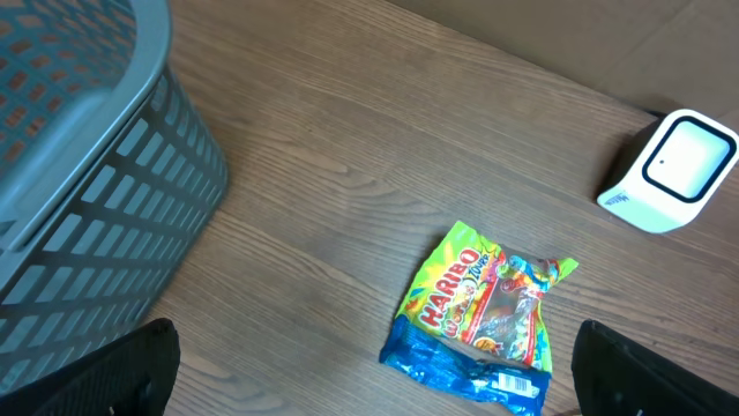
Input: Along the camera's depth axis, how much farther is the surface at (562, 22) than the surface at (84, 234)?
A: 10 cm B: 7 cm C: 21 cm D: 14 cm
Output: C
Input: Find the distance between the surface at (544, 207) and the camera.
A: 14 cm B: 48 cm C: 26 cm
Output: B
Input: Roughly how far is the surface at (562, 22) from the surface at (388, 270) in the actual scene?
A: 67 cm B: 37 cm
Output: B
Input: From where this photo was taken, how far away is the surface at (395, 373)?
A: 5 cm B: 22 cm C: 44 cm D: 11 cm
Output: C
